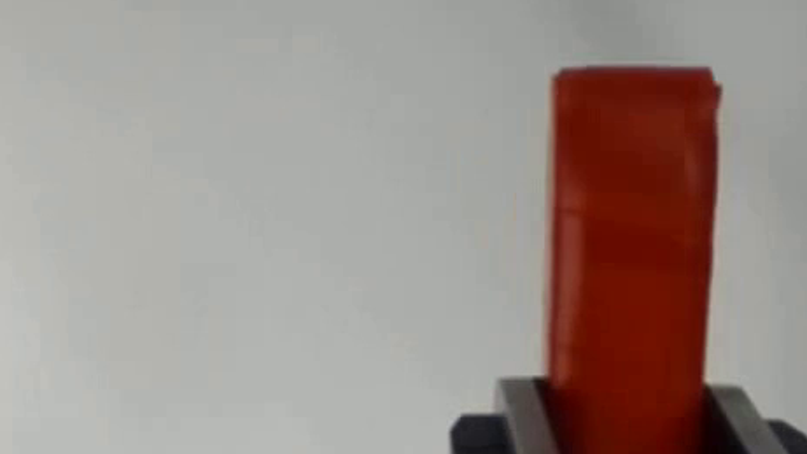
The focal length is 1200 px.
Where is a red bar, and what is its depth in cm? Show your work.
Pixel: (634, 114)
Edge pixels: (549, 359), (704, 364)
Apparent size = sqrt((704 - 549)^2 + (364 - 359)^2) = 155 px
Real size: about 2.0 cm
Distance = focal length * real size / apparent size = 1200 * 2.0 / 155 = 15.5 cm
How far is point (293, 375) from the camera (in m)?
0.257
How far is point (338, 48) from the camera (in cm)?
23.5
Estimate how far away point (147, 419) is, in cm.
26.2
